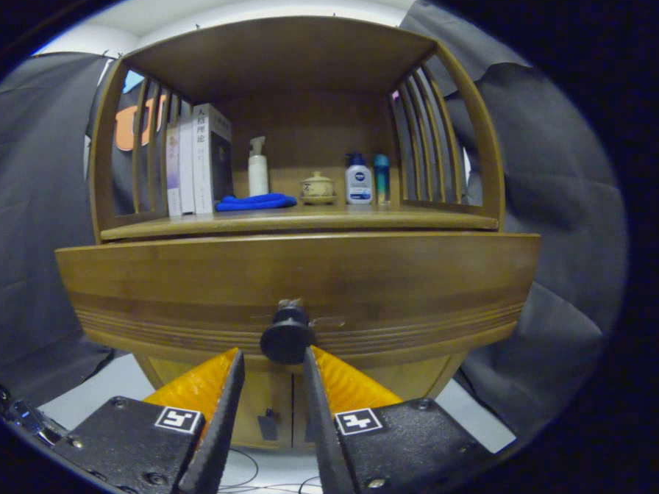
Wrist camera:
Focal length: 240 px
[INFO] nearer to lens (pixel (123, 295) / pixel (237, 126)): Pixel (123, 295).
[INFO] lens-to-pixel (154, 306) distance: 161 millimeters.
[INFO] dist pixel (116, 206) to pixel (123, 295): 942 millimeters.
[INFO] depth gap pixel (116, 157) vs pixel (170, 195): 251 millimeters.
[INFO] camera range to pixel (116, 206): 702 millimeters.
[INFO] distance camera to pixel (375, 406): 77 millimeters.
